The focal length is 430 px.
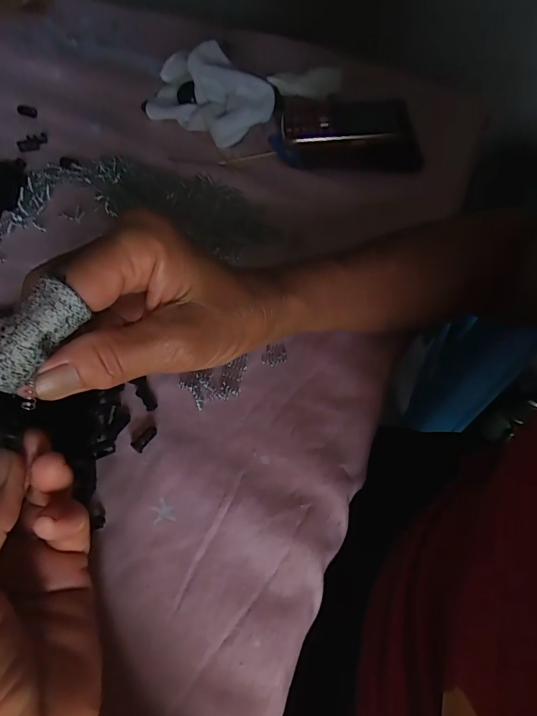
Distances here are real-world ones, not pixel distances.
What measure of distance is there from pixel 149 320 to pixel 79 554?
0.367 ft

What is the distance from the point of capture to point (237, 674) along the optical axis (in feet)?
0.663

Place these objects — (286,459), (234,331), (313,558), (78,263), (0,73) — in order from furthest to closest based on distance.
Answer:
(0,73)
(286,459)
(313,558)
(234,331)
(78,263)

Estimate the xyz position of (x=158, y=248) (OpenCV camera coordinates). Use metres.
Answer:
(-0.046, -0.046, 0.181)

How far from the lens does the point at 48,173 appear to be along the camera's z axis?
1.300ft

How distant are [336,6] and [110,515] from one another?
2.029 feet

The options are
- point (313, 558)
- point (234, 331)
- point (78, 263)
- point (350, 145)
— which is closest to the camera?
point (78, 263)

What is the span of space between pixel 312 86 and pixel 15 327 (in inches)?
18.39

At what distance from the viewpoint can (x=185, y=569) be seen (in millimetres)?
226

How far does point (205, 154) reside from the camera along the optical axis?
416mm

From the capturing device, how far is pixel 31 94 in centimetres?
46.9

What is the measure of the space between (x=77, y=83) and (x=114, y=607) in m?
0.525

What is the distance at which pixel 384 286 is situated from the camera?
26.9 cm

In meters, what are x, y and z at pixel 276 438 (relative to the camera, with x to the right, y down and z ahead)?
(0.005, 0.050, 0.268)

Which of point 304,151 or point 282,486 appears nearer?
point 282,486

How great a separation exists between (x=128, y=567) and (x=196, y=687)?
64 mm

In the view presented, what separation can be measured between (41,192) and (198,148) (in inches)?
5.92

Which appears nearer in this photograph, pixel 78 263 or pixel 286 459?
pixel 78 263

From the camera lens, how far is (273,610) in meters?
0.216

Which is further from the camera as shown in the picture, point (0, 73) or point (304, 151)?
point (0, 73)

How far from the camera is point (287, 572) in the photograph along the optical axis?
0.224 metres

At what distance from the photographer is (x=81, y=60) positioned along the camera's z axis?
51.8cm

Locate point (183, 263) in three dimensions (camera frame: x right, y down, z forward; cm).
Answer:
(-3.7, -4.1, 18.8)
